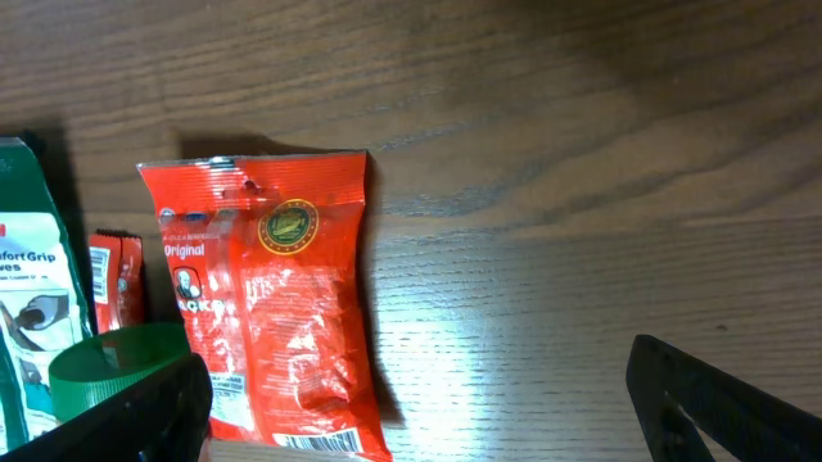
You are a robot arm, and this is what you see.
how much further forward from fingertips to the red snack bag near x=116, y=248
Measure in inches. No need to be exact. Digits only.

6

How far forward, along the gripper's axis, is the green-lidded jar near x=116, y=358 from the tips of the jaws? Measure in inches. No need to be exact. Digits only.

4

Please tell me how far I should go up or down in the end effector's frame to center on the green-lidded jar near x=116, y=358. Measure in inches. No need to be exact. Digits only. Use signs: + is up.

-3

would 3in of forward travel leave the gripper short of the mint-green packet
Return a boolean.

True

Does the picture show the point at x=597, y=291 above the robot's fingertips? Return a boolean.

True

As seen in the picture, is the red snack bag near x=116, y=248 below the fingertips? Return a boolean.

False

